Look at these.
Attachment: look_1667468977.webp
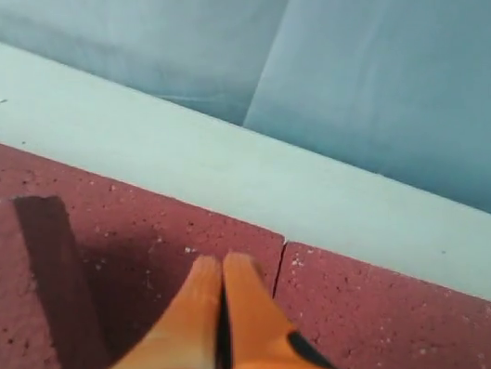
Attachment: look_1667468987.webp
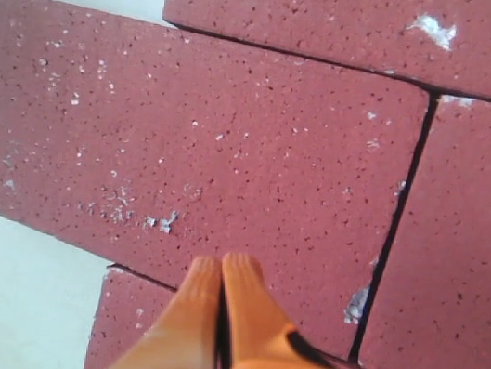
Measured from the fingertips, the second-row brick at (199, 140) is 10 centimeters away.
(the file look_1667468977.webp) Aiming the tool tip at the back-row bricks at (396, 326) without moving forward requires 8 centimeters right and 8 centimeters down.
